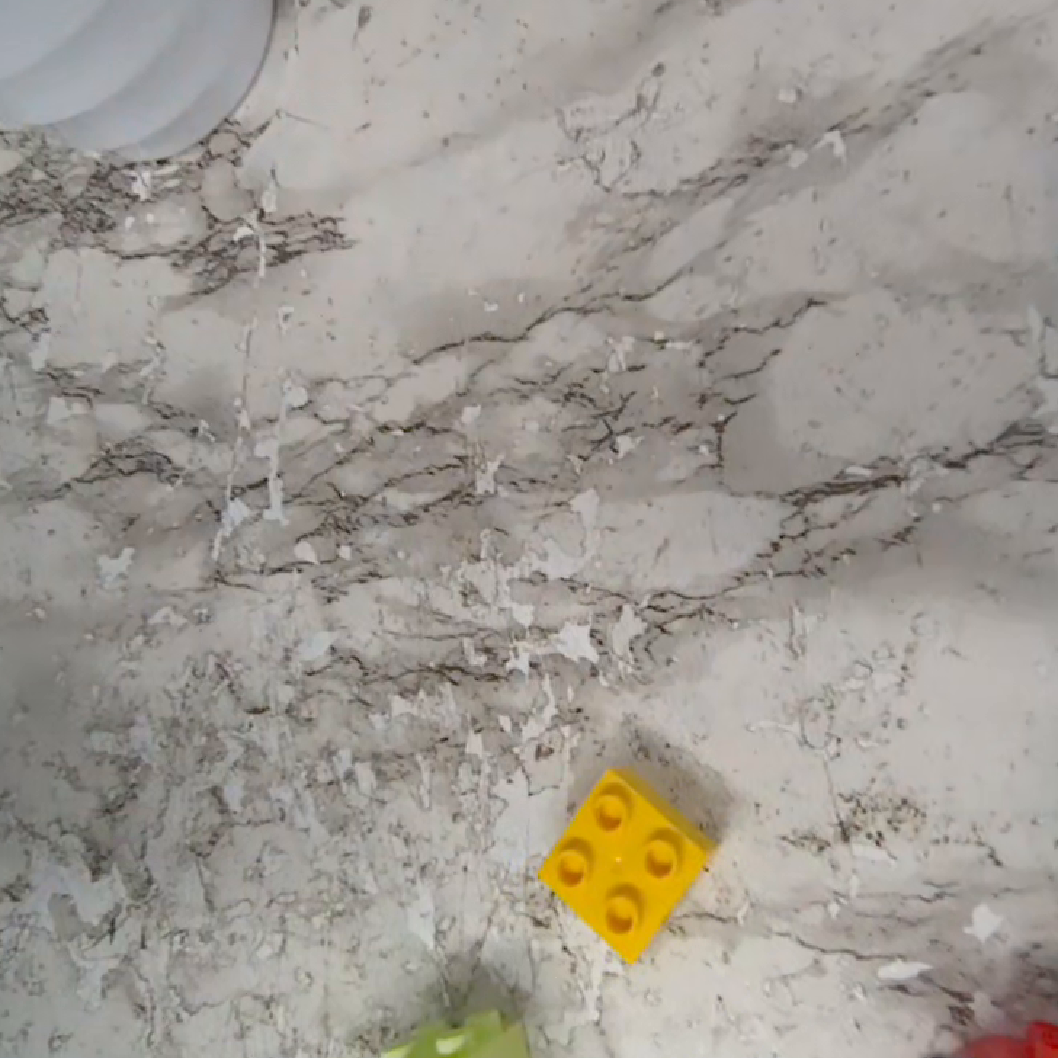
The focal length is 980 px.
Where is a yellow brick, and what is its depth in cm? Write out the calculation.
Position in the image: (622, 866)
Edges: (582, 919), (666, 804)
Size in the image = √((666 − 582)² + (919 − 804)²) = 142 px
Actual size ≈ 3.4 cm
Depth = focal length × actual size / size in the image = 980 × 3.4 / 142 = 23.5 cm
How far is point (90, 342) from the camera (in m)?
0.341
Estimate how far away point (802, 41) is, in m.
0.280
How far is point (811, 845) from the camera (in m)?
0.248
